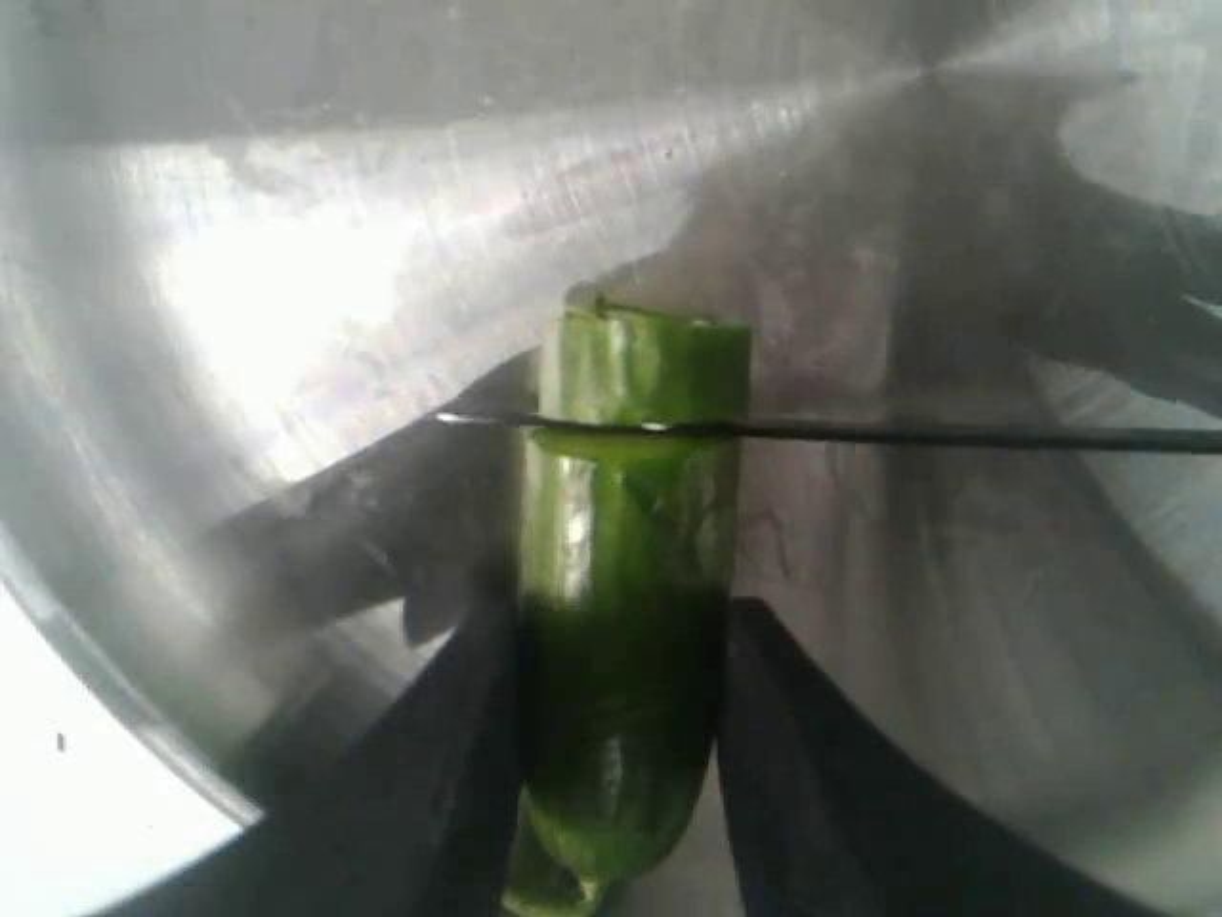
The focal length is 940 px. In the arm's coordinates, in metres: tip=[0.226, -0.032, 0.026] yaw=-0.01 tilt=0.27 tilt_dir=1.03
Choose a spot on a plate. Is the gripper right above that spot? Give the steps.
Plate: pixel (270, 344)
Going straight down, the gripper lands at: (620, 666)
Offset right in the picture ≈ -0.043 m
Offset up in the picture ≈ 0.041 m
Picture right, in the arm's axes = (cos(yaw), sin(yaw)) = (cos(-0.01), sin(-0.01)) = (1.000, -0.010)
Picture up, in the arm's axes = (-sin(yaw), cos(yaw)) = (0.010, 1.000)
Move = offset right × picture right + offset up × picture up = -0.043 × (1.000, -0.010) + 0.041 × (0.010, 1.000) = (-0.043, 0.041) m
Goal = tip + move = (0.226, -0.032) + (-0.043, 0.041) = (0.183, 0.009) m
Length of the move = √((-0.043)² + 0.041²) = 0.059 m
Lined up (within 0.02 m)? 0.059 ≥ 0.02, so no
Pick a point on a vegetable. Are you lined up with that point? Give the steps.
Vegetable: pixel (629, 633)
Going straight down, the gripper lands at: (620, 666)
Offset right in the picture ≈ -0.002 m
Offset up in the picture ≈ 0.011 m
Picture right, in the arm's axes = (cos(yaw), sin(yaw)) = (cos(-0.01), sin(-0.01)) = (1.000, -0.010)
Picture up, in the arm's axes = (-sin(yaw), cos(yaw)) = (0.010, 1.000)
Move = offset right × picture right + offset up × picture up = -0.002 × (1.000, -0.010) + 0.011 × (0.010, 1.000) = (-0.002, 0.011) m
Goal = tip + move = (0.226, -0.032) + (-0.002, 0.011) = (0.224, -0.021) m
Length of the move = √((-0.002)² + 0.011²) = 0.011 m
Lined up (within 0.02 m)? 0.011 < 0.02, so yes
